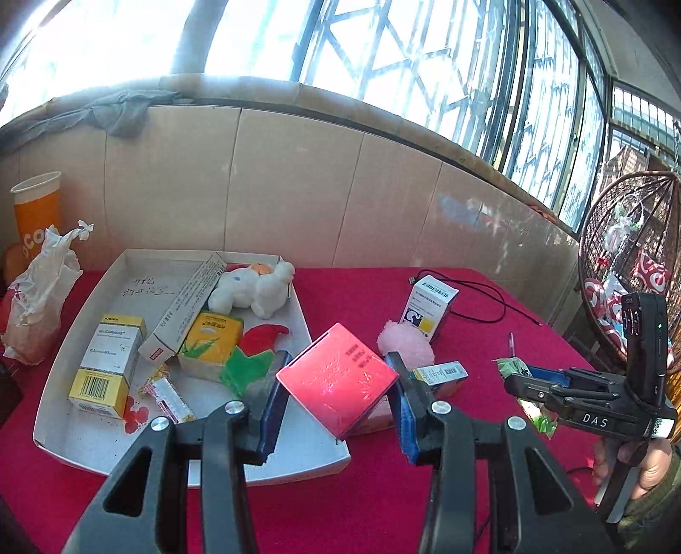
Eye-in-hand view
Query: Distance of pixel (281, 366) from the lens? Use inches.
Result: Approx. 4.0 in
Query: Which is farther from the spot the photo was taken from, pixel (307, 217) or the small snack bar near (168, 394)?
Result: Pixel (307, 217)
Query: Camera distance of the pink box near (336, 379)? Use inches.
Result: Approx. 3.5 in
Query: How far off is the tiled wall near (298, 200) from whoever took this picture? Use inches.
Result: Approx. 15.4 in
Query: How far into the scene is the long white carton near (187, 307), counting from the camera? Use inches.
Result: Approx. 9.3 in
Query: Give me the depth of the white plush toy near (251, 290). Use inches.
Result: Approx. 11.5 in
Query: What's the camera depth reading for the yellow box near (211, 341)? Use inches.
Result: Approx. 8.7 in
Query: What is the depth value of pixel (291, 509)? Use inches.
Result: Approx. 5.5 in
